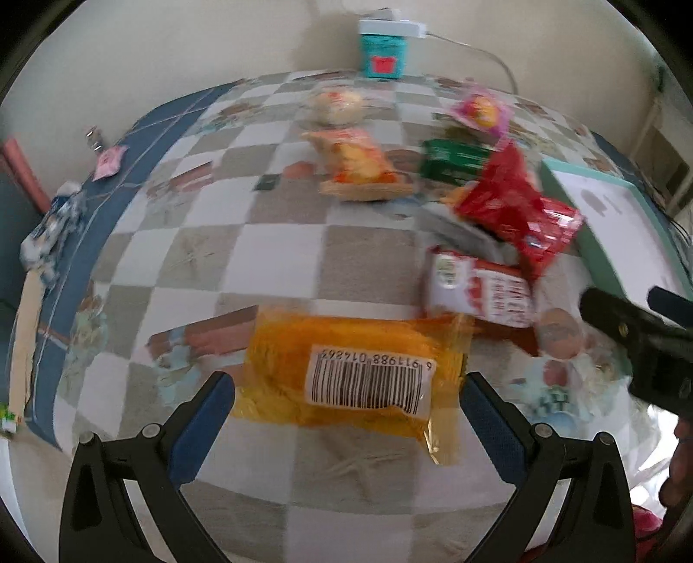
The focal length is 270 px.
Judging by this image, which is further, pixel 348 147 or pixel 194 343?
pixel 348 147

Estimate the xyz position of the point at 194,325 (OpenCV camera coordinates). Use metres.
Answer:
(-0.101, 0.019, 0.157)

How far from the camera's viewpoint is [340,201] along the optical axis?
20.1 centimetres

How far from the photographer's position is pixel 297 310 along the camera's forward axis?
0.160 m

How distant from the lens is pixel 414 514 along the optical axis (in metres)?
0.103

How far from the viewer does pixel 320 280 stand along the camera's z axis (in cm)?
16.9

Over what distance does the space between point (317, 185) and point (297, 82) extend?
333 mm

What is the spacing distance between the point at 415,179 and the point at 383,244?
8.2 cm

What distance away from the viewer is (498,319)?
12.8cm

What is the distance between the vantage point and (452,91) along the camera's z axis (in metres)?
0.335

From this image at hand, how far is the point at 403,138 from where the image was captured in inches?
9.70

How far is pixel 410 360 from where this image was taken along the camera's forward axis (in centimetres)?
10.2

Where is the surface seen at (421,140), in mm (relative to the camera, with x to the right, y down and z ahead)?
(83, -171, 245)

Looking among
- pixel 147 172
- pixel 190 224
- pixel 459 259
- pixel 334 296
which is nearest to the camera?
pixel 459 259

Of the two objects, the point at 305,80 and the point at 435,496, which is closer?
the point at 435,496

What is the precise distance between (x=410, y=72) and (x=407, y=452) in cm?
60.2

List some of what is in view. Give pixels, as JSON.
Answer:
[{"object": "small brass-coloured rivet", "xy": [623, 328]}]

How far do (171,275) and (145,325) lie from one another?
1.75 inches
